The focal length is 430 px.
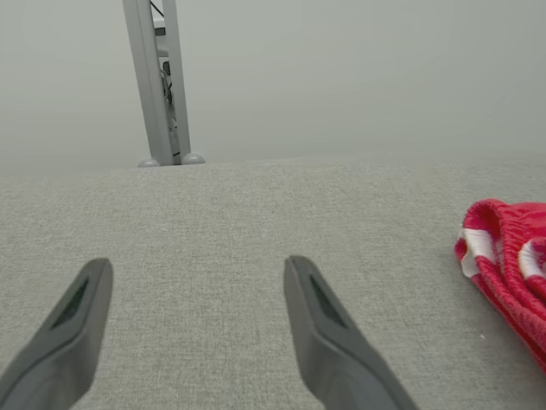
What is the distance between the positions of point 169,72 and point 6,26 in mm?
236

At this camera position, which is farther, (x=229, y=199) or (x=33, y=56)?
(x=33, y=56)

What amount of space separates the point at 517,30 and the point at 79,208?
0.624m

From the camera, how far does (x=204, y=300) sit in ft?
0.745

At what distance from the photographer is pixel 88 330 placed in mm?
77

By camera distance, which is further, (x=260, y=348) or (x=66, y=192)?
(x=66, y=192)

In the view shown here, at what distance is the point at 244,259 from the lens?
0.849 feet

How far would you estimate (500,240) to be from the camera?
0.798 feet

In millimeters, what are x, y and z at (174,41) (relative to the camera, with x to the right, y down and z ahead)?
(-141, -231, 604)

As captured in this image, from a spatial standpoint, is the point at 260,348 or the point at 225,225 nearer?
the point at 260,348

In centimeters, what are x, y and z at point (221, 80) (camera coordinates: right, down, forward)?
(-7.8, -18.4, 64.0)

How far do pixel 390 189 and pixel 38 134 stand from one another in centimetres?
55.3

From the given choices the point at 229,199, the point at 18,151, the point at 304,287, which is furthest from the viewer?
the point at 18,151

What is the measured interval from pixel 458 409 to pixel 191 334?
0.389 feet

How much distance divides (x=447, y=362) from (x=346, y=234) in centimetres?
10.3

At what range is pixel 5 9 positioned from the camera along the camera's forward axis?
53.9cm

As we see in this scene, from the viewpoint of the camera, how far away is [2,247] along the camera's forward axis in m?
0.263

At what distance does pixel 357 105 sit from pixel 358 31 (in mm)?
106

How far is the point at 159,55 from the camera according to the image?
2.019 feet

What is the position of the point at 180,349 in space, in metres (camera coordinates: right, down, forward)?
(-0.044, 0.070, 0.198)

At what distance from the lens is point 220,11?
590mm

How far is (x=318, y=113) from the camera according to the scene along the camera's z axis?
2.241 feet

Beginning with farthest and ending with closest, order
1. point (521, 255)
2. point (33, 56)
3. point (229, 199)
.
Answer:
point (33, 56), point (229, 199), point (521, 255)
